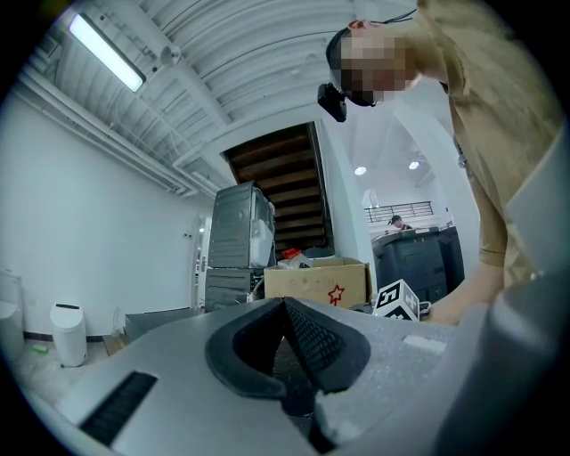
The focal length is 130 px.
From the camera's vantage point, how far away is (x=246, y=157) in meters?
1.815

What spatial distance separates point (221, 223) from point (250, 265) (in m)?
0.541

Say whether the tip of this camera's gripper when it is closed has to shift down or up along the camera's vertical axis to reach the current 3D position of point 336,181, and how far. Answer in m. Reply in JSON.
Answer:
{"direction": "up", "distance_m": 0.513}

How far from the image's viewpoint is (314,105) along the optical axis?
3.595 feet

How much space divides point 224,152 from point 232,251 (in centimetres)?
153.5

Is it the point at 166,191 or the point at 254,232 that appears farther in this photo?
the point at 166,191

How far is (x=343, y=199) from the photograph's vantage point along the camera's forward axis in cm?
107.3

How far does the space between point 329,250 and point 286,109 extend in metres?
1.708

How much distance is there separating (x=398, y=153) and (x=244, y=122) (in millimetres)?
2624

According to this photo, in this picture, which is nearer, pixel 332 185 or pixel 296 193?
pixel 332 185

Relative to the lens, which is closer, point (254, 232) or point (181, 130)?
point (254, 232)

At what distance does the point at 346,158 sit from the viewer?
3.316 ft

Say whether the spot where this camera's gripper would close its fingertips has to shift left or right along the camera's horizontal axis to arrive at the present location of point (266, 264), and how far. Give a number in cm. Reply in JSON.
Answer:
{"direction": "left", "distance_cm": 16.5}

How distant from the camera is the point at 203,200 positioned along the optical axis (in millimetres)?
2916

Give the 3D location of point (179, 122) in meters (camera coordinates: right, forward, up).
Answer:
(-1.405, 1.259, 1.435)

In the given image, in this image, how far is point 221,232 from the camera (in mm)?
1241

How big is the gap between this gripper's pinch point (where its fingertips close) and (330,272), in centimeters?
55.2

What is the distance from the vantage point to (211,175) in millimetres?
2197

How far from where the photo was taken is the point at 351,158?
2107mm

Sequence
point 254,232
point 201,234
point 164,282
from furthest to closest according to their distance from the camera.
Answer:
point 201,234, point 164,282, point 254,232

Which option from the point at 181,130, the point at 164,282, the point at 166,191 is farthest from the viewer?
the point at 166,191

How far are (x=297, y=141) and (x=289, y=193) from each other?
0.808m

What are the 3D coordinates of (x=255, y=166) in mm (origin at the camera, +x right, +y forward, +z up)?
(-432, 1940, 957)

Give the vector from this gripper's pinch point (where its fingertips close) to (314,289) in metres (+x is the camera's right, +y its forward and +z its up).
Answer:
(0.144, 0.494, -0.245)

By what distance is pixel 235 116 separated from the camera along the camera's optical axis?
4.546ft

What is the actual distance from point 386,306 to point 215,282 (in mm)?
1276

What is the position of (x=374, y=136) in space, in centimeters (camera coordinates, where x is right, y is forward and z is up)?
(141.1, 160.2, 141.5)
